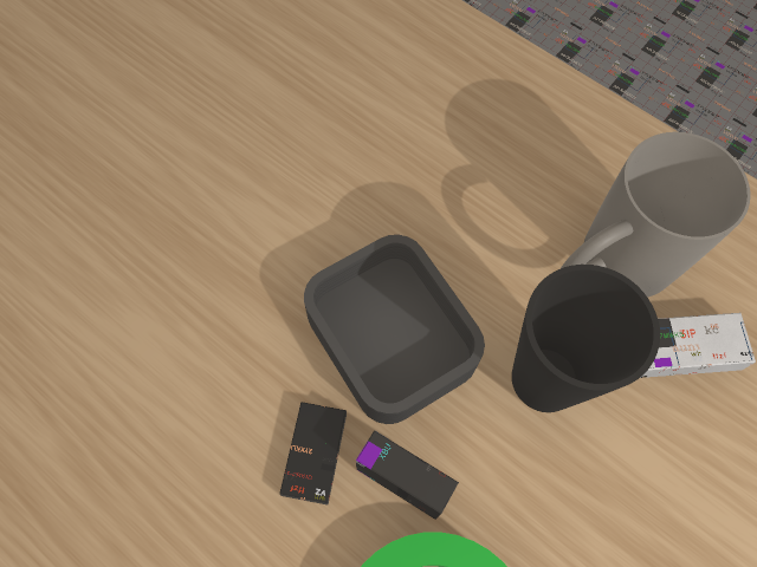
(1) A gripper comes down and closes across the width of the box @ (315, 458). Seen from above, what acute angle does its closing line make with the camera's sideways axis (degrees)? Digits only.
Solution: 8
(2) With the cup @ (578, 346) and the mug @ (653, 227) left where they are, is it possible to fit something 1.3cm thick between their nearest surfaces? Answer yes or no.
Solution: Yes
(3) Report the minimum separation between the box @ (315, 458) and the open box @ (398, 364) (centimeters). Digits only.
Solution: 1.0
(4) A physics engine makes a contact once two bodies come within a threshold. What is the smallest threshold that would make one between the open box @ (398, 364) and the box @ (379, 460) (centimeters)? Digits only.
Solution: 1.3
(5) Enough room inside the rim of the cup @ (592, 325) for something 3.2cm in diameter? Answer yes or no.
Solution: Yes
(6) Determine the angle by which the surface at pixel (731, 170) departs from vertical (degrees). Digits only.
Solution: 1
